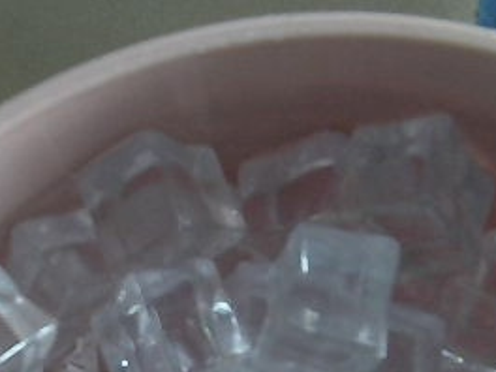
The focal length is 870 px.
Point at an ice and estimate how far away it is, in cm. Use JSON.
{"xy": [160, 200], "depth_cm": 16.7}
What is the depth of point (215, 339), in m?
0.169
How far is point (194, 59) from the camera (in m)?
0.130
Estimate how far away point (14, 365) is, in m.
0.170
